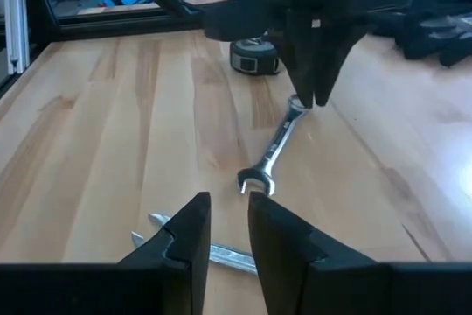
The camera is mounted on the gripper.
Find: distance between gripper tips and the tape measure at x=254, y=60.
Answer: Approximately 26.0 centimeters.
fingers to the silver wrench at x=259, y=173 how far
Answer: Approximately 11.0 centimeters.
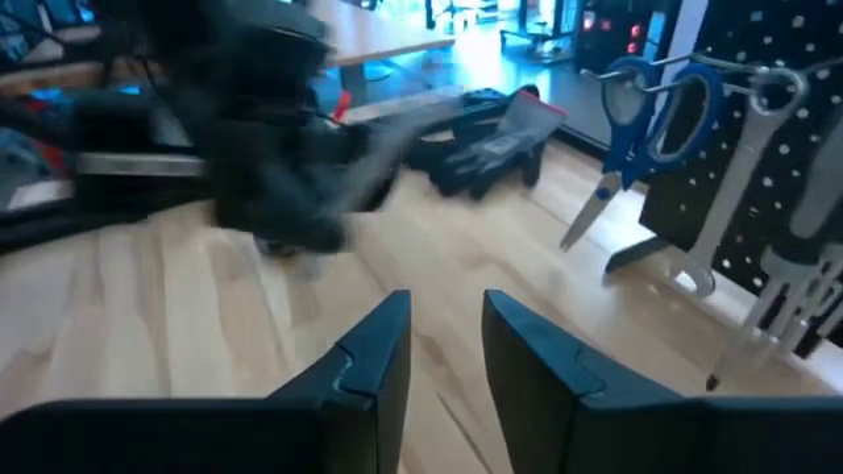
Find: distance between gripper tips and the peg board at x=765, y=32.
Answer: Approximately 31.8 centimeters.
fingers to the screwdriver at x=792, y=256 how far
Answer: Approximately 19.2 centimeters.
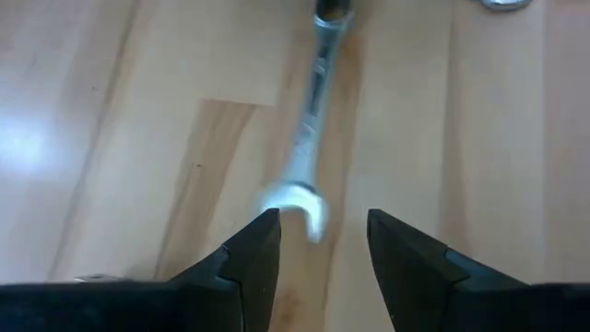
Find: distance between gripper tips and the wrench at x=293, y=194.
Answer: Approximately 3.9 centimeters.
